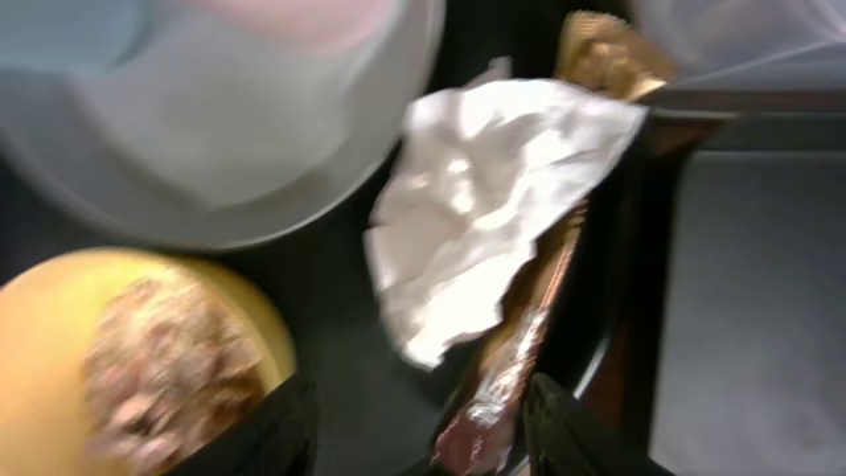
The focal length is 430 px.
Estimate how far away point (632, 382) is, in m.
0.190
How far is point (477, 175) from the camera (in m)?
0.134
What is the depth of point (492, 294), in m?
0.141
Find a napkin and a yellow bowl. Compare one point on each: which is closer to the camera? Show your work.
Napkin: at (518, 140), depth ≈ 12.6 cm
Yellow bowl: at (54, 299), depth ≈ 15.8 cm
Depths: 12.6 < 15.8
Closer: napkin
